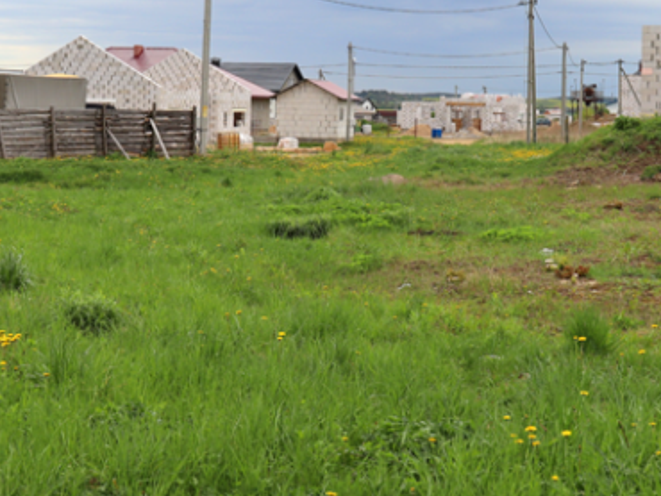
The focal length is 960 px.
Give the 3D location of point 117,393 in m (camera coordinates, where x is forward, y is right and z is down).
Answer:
(5.63, -1.17, 0.80)

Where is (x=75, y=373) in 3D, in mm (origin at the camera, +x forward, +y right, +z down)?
(5974, -1483, 730)

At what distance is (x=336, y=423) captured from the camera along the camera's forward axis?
4.96 meters

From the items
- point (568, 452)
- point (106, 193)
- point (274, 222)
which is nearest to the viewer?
point (568, 452)

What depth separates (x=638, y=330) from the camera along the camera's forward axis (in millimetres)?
7287

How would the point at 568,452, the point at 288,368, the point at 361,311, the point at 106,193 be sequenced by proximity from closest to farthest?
1. the point at 568,452
2. the point at 288,368
3. the point at 361,311
4. the point at 106,193

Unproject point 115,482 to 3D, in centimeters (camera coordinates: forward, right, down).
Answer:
(442, -92, 101)

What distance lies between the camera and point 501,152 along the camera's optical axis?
38.4m

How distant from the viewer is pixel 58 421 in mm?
5028

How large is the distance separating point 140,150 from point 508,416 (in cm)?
2826

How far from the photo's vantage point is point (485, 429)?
16.0 ft

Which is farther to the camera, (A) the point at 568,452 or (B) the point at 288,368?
(B) the point at 288,368

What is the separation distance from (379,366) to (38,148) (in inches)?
993

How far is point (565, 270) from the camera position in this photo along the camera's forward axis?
9.77 meters

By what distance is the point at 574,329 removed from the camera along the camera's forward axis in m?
6.69

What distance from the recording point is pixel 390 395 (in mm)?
5534

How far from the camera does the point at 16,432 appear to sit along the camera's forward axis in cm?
491

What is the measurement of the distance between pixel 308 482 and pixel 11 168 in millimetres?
21313

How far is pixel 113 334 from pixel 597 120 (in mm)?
70051

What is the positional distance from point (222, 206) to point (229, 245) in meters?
5.40

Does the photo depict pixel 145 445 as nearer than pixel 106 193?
Yes

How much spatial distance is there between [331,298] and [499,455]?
159 inches

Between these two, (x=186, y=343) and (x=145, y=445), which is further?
(x=186, y=343)
